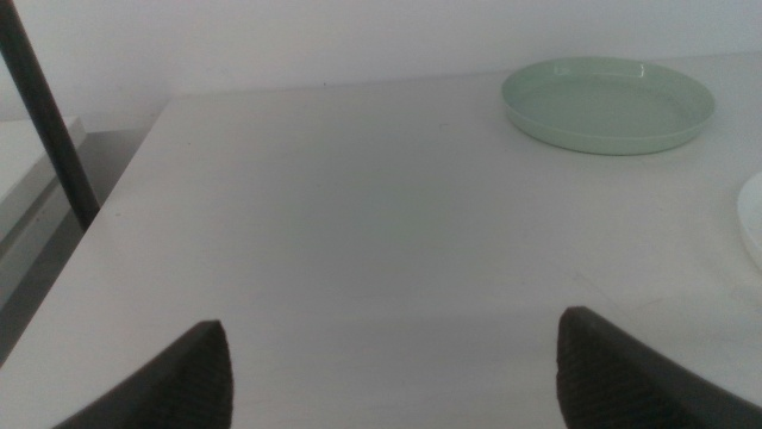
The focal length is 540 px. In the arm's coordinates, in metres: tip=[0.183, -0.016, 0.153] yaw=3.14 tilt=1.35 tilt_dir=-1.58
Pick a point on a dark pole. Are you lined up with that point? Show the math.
Dark pole: at (49, 119)
Going straight down, the gripper lands: below the picture
Error right in the picture ≈ -0.230 m
Error up in the picture ≈ 0.267 m
Picture right, in the arm's axes = (cos(yaw), sin(yaw)) = (cos(3.14), sin(3.14)) = (-1.000, 0.002)
Picture up, in the arm's axes = (-sin(yaw), cos(yaw)) = (-0.002, -1.000)
Move = error right * picture right + error up * picture up = -0.230 * (-1.000, 0.002) + 0.267 * (-0.002, -1.000) = (0.229, -0.267) m
Target = tip + move = (0.183, -0.016) + (0.229, -0.267) = (0.412, -0.283) m
Length of the move = sqrt(0.229^2 + (-0.267)^2) = 0.352 m
Lined up (within 0.02 m)? 0.352 >= 0.02, so no
